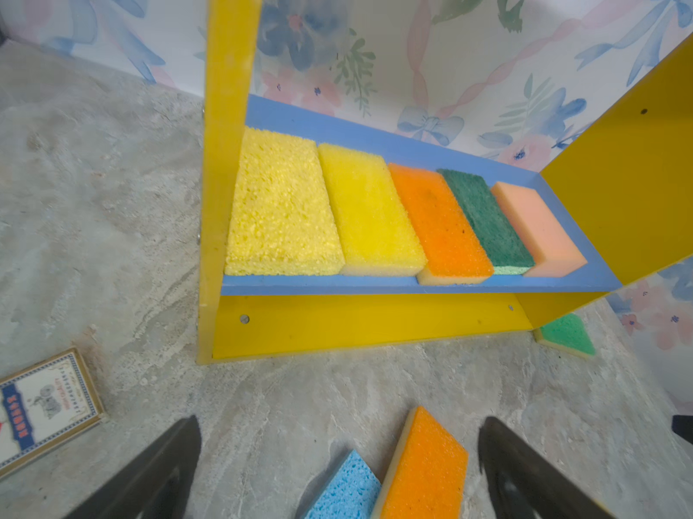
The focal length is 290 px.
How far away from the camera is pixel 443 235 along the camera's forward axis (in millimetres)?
252

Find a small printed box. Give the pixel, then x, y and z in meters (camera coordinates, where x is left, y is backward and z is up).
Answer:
(11, 422), at (0.228, -0.188, -0.104)

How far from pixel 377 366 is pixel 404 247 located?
0.176m

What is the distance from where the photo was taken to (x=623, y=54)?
0.553 meters

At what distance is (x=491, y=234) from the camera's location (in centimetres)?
28.7

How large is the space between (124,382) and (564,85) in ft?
2.660

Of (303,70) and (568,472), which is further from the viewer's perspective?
(303,70)

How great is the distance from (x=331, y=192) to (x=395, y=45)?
0.396 m

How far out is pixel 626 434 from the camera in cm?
46.0

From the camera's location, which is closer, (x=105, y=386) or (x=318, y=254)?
(x=318, y=254)

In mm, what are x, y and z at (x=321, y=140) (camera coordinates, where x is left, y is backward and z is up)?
(25, -287, 109)

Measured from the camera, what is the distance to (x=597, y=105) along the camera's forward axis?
0.624m

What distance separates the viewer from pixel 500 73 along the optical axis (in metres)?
0.548

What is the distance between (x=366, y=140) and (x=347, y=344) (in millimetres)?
214

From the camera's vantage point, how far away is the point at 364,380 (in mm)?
328

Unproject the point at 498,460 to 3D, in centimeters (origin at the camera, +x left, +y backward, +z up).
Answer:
(-4.3, -8.2, -5.3)

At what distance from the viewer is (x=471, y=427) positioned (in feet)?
1.154

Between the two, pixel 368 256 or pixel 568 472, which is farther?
pixel 568 472
